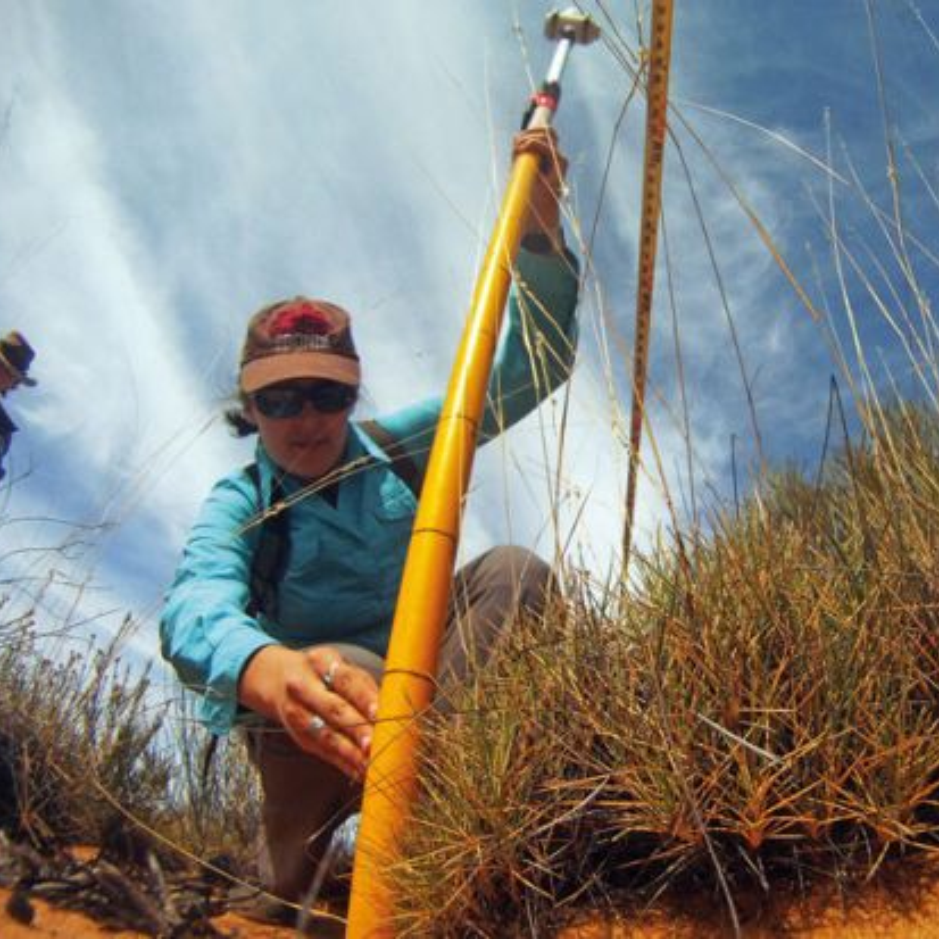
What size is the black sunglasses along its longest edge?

About 0.14 metres.

